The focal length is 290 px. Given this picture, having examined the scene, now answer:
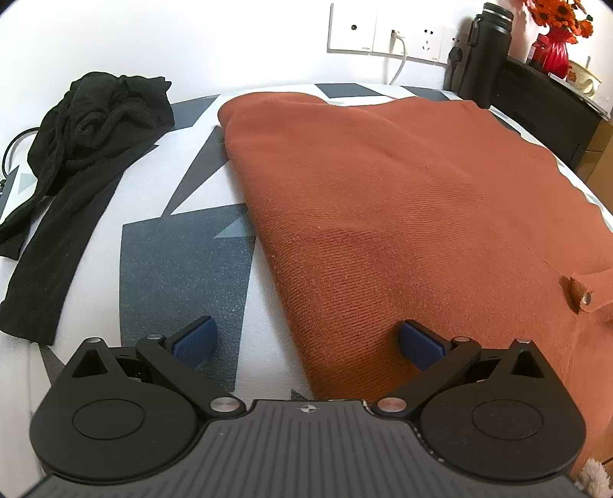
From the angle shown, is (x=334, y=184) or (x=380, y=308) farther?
(x=334, y=184)

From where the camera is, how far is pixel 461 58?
1.492 ft

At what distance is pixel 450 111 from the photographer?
15.63 inches

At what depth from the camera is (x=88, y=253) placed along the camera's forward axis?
0.601 feet

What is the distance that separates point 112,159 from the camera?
0.789 ft

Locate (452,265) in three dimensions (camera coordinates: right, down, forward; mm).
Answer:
(96, 8, 172)

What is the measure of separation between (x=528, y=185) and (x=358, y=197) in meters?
0.282

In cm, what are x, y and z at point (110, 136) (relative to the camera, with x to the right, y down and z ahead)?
(-21.2, -12.7, 23.6)

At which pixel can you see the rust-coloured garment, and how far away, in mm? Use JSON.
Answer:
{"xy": [402, 199], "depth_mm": 195}

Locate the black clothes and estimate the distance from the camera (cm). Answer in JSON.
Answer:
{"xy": [77, 146], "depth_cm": 20.9}

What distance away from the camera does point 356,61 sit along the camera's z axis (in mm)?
439

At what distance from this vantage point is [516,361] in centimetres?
7.0

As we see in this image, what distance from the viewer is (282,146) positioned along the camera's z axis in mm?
225

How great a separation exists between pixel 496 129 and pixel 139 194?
0.545m

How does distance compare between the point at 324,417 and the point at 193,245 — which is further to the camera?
the point at 193,245

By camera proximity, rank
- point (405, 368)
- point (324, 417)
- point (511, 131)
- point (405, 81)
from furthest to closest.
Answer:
point (405, 81) > point (511, 131) > point (405, 368) > point (324, 417)

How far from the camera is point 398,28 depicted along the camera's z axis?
15.60 inches

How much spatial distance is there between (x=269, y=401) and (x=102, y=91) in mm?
361

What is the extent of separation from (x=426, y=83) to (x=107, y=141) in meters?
0.609
